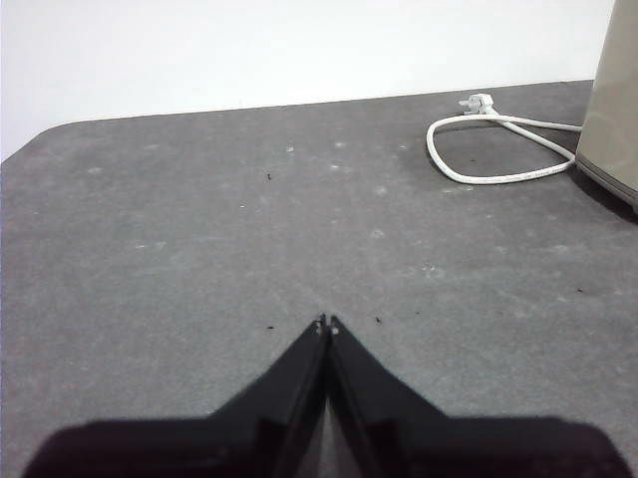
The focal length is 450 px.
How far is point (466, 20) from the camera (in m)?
0.722
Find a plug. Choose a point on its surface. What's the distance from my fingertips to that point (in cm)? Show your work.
Where the fingertips would meet: at (326, 330), depth ≈ 13.3 cm
Plug: at (479, 104), depth ≈ 63.3 cm
Ahead = object depth - fingertip depth = 63.3 - 13.3 = 50.0 cm
Right of the fingertips ≈ 21.4 cm
Down from the fingertips ≈ -21.6 cm
Straight-line distance = √(ahead² + right² + down²) = √(50.0² + 21.4² + (-21.6)²) = 58.5 cm
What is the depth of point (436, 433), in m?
0.054
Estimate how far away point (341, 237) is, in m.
0.398
